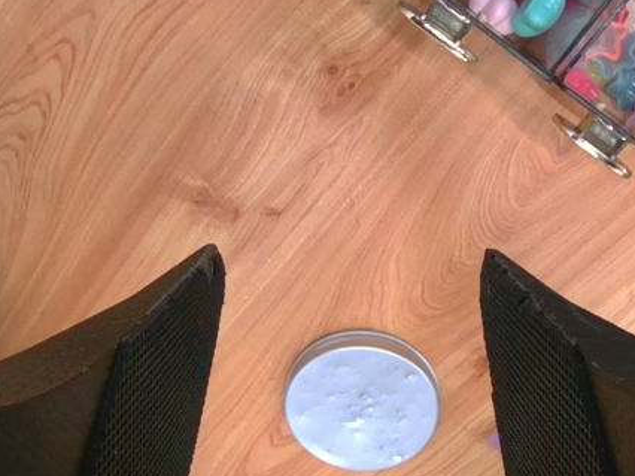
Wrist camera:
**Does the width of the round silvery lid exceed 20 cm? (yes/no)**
No

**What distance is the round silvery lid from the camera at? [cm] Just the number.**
34.9

